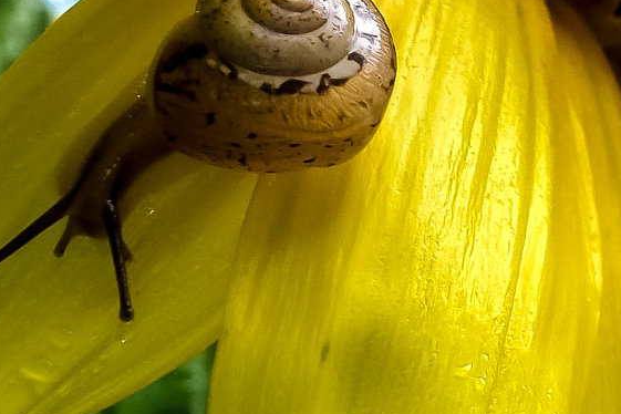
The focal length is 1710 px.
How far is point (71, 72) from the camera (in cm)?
10.5
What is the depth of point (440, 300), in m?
0.103
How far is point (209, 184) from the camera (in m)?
0.108
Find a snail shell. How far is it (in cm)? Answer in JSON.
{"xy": [275, 70], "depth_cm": 10.7}
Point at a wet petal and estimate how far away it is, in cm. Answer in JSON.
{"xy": [32, 159], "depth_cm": 10.3}
